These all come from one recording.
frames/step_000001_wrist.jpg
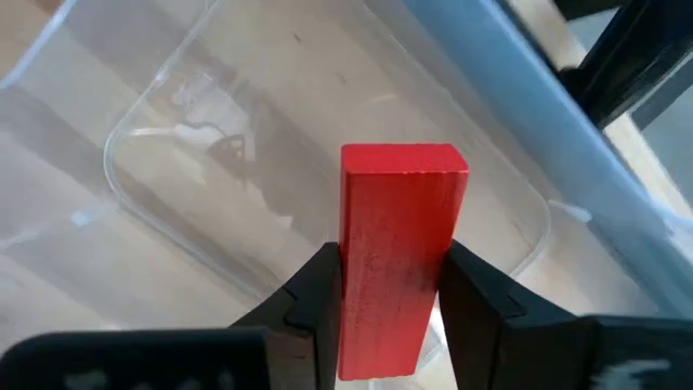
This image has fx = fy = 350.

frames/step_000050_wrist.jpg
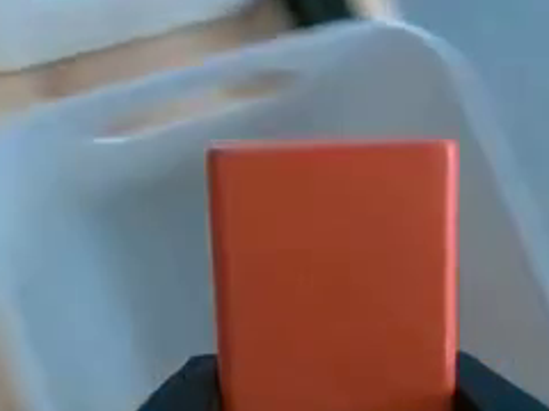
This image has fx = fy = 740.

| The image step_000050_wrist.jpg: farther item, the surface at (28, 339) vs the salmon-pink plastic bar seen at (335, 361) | surface at (28, 339) |
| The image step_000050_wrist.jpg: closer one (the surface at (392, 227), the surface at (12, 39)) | surface at (392, 227) |
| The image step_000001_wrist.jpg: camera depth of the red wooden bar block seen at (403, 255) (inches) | 3.7 |
